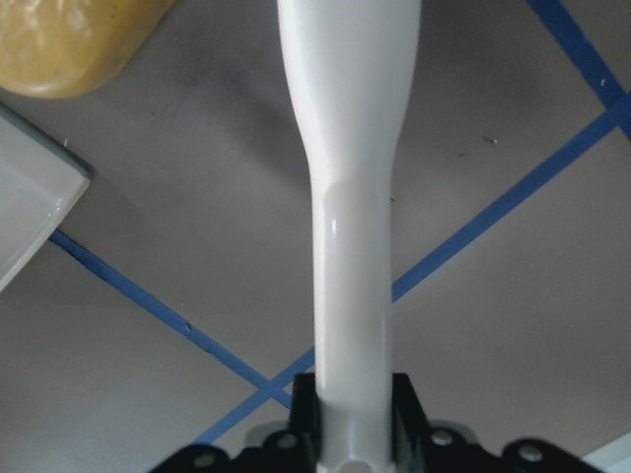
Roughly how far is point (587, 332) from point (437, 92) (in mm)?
163

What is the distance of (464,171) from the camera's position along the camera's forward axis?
21.6 centimetres

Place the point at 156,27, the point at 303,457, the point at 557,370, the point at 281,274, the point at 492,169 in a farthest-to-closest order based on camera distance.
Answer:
the point at 557,370, the point at 281,274, the point at 492,169, the point at 156,27, the point at 303,457

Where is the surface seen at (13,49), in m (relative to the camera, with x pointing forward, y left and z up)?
(0.162, 0.111, 0.066)

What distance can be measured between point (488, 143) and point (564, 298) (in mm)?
100

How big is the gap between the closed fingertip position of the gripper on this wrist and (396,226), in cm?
9.8

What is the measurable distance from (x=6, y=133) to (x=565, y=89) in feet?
0.83

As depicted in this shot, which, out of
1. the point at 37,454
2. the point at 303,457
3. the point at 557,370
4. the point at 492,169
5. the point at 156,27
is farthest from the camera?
the point at 37,454

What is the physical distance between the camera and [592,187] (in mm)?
218

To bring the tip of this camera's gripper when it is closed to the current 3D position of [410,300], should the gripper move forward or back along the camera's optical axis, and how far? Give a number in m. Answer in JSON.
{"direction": "forward", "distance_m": 0.089}

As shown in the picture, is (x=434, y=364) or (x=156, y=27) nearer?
(x=156, y=27)

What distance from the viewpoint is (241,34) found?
0.19 meters

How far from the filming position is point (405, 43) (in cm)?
12.1

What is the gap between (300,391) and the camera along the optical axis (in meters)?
0.14

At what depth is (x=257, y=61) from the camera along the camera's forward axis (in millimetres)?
196

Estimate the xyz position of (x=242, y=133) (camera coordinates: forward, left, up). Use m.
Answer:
(0.210, 0.037, 0.046)

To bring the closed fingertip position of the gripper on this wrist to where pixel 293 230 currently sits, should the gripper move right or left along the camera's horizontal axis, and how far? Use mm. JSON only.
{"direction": "left", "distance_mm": 25}

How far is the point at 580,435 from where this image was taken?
11.38 inches

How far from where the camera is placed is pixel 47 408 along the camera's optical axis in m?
0.29

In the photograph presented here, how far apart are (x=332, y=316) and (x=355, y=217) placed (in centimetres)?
2.9

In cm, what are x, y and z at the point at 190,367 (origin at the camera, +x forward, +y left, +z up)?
(27.4, 7.9, -8.1)

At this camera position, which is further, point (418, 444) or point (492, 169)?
point (492, 169)

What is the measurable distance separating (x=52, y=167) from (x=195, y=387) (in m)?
0.15

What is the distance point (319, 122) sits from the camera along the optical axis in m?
0.12

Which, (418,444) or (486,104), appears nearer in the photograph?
(418,444)

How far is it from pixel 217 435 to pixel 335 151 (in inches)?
9.72

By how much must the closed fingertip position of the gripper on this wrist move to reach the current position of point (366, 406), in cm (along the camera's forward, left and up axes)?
(-3.3, -0.2, 1.2)
